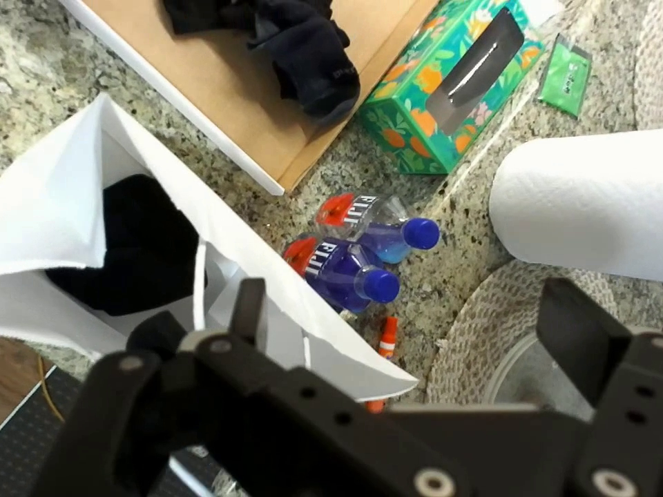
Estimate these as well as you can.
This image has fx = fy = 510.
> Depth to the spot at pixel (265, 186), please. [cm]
56.4cm
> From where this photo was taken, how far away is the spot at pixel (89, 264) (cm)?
20.6cm
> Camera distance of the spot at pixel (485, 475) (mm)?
82mm
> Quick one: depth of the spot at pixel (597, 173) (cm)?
50.5cm
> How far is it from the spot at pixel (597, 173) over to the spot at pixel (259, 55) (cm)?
37.5cm
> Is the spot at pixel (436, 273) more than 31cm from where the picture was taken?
yes
